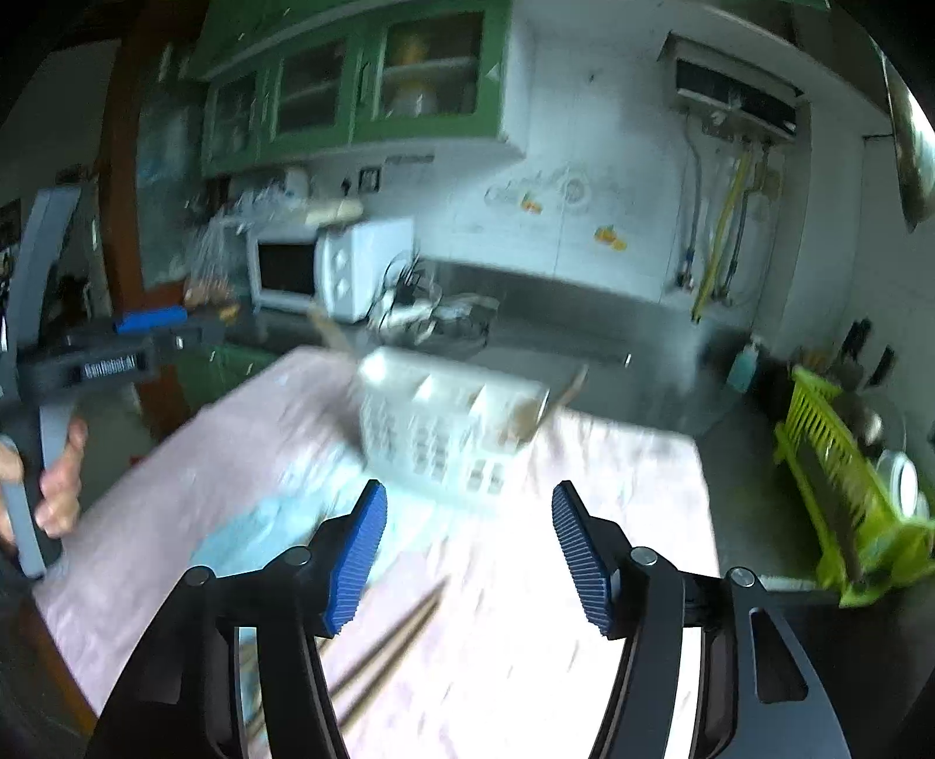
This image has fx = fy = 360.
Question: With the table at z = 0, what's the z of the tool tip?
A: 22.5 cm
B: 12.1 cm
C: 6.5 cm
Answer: A

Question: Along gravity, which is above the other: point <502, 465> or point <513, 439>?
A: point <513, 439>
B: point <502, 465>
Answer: A

